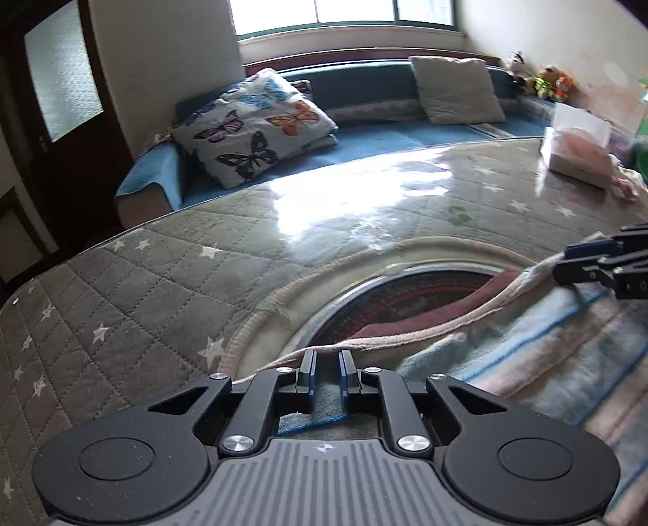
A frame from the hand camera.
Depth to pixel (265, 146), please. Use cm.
113.9 cm

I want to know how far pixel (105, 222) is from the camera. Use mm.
1656 mm

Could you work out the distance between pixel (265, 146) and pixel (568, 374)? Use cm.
125.2 cm

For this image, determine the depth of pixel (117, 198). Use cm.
82.9 cm

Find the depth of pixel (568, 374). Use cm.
12.9 cm

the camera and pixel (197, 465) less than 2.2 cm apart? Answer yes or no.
no

